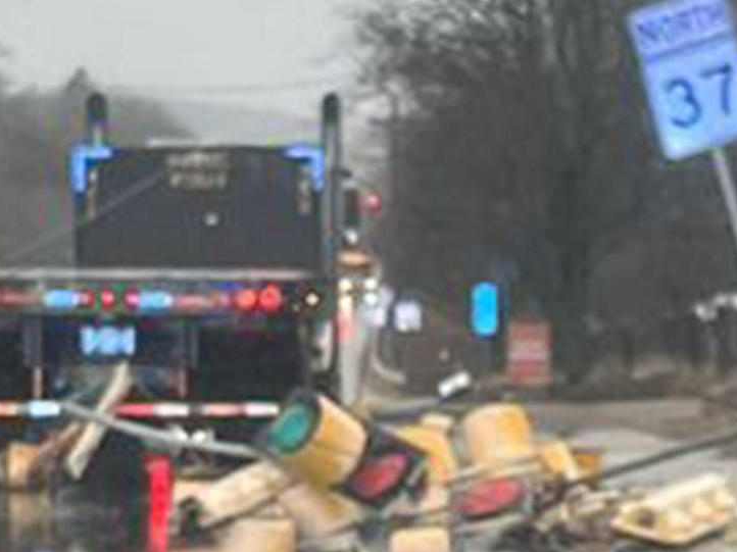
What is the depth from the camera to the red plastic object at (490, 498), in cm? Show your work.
Edge pixels: (455, 505), (526, 488)
True size parallel to the image plane ~ 42.2 cm
Size in pixels = sqrt((526 - 455)**2 + (505 - 488)**2) = 73 px
Focal length ~ 2480 px
Distance from the camera = focal length * true size / size in pixels = 2480 * 42.2 / 73 = 1433.6 cm
